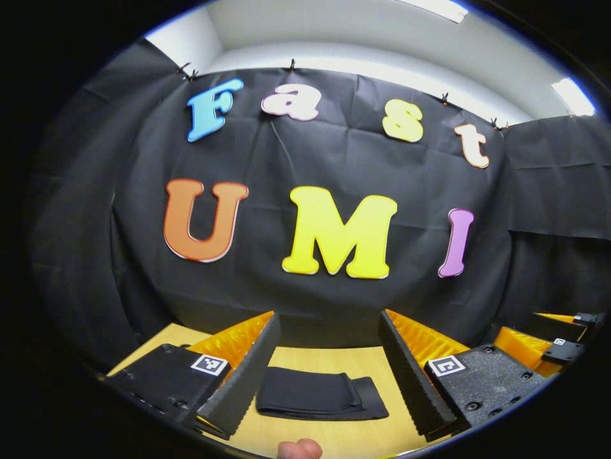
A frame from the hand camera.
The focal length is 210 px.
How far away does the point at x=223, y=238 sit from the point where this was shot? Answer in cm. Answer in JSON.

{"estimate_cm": 58.6}

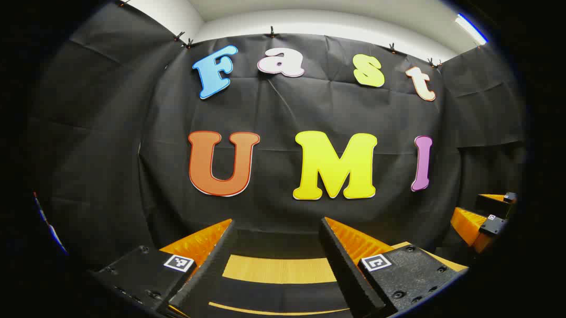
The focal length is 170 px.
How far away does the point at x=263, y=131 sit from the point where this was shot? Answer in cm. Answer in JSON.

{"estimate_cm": 69.4}

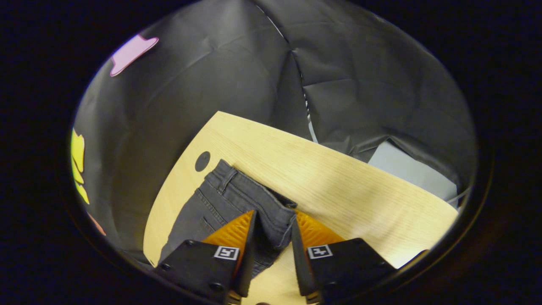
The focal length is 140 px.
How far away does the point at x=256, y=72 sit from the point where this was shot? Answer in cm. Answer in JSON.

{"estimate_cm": 46.5}

